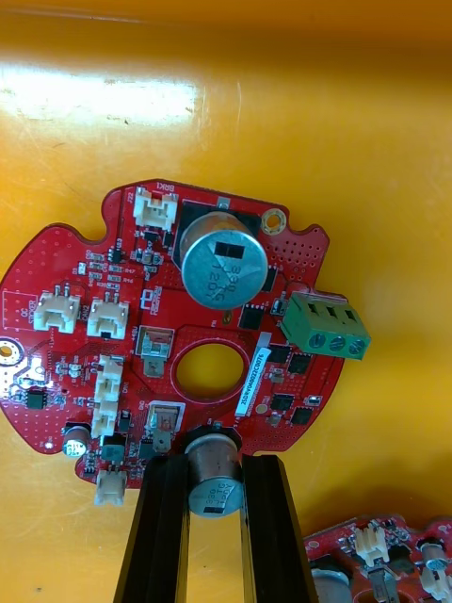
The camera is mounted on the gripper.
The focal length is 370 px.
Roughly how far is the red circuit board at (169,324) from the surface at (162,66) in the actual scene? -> That's roughly 5.8cm.
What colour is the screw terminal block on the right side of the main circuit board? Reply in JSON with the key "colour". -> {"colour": "green"}
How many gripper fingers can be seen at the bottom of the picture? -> Two fingers
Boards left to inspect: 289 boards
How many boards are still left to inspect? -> 289 boards
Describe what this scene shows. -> A populated circuit board lies on a glossy yellow-orange surface, with dark gripper fingers reaching in from the bottom around one of its cylindrical metal components. Part of another similar board is visible in the lower right corner.
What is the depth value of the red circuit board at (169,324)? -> About 9.2cm from the camera.
